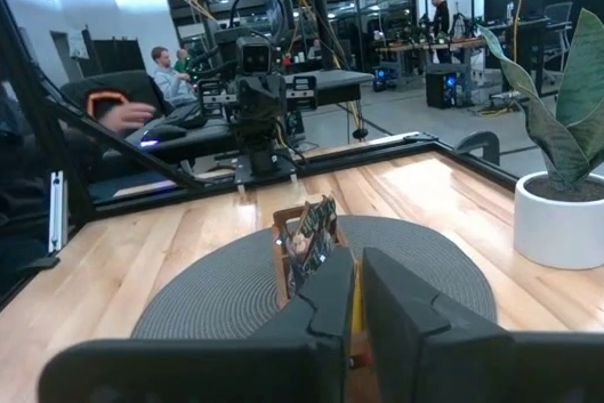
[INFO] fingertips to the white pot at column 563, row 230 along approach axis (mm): 234
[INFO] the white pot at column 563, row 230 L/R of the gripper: right
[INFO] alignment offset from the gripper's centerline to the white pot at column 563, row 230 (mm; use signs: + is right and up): [226, -99]
